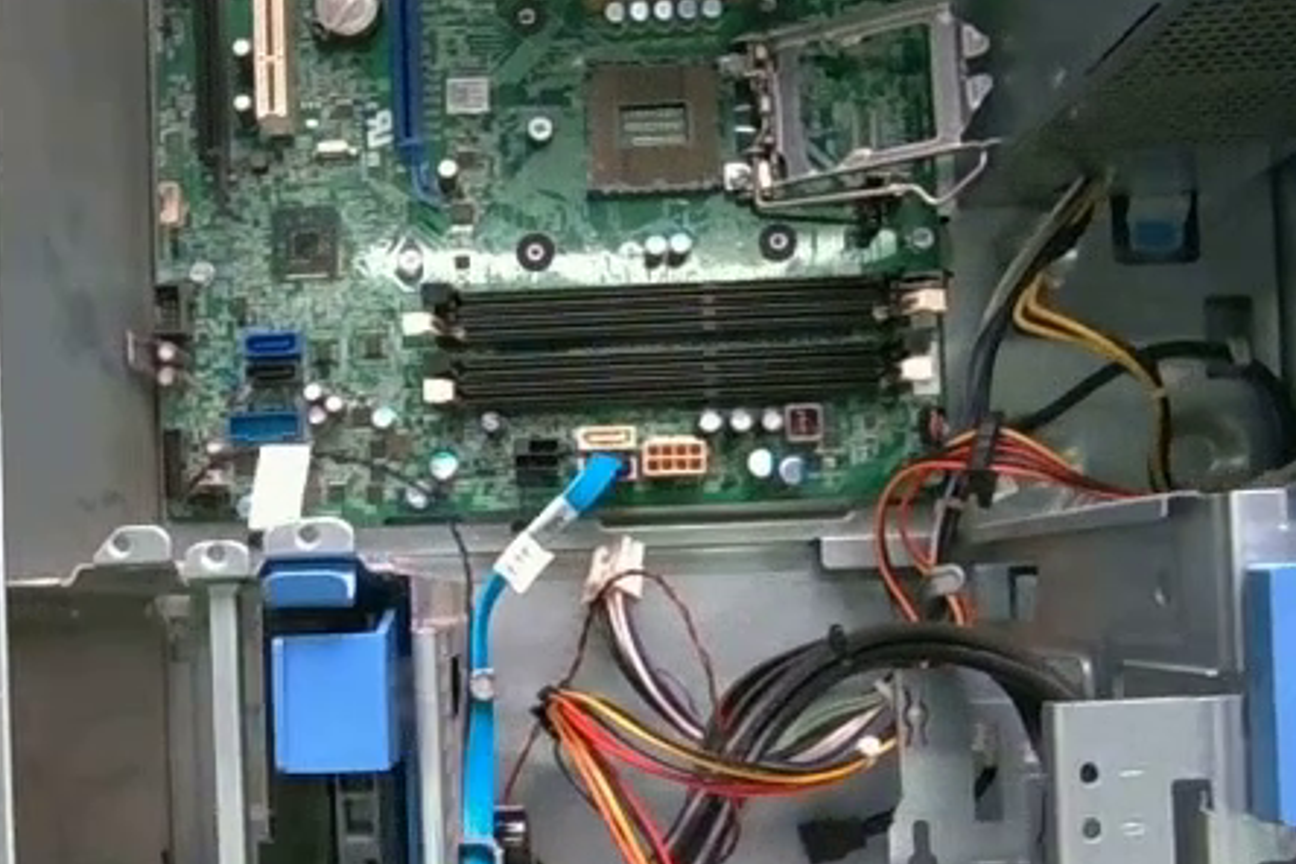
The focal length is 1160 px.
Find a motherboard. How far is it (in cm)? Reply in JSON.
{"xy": [553, 162], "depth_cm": 36.1}
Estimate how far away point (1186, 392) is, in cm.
35.7
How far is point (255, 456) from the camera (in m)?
0.362
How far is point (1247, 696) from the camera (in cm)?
20.7
